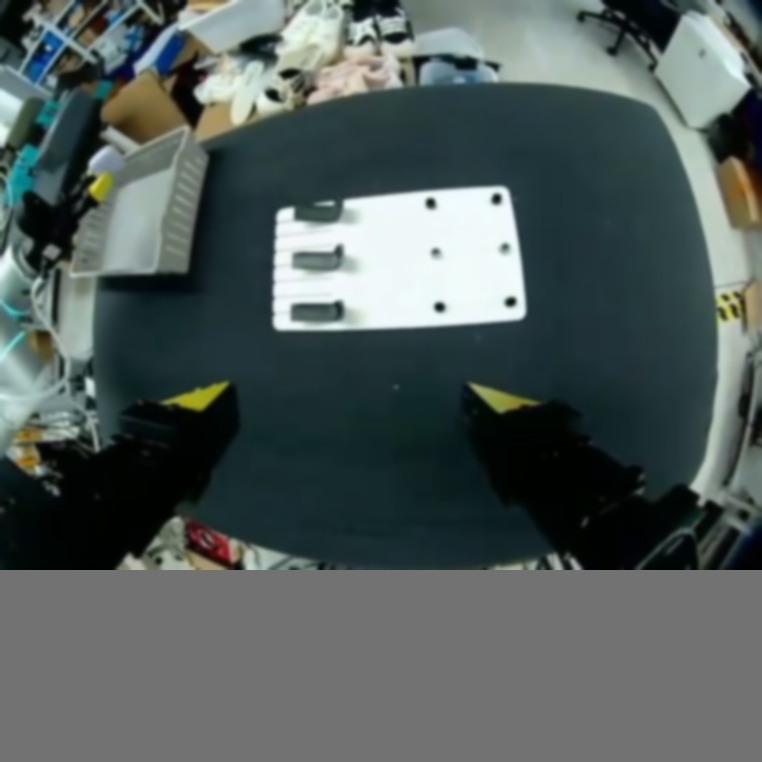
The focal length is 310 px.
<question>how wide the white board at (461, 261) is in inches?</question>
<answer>Roughly 6.3 in.</answer>
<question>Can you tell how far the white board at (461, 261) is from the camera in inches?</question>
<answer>Estimated at 12.9 in.</answer>
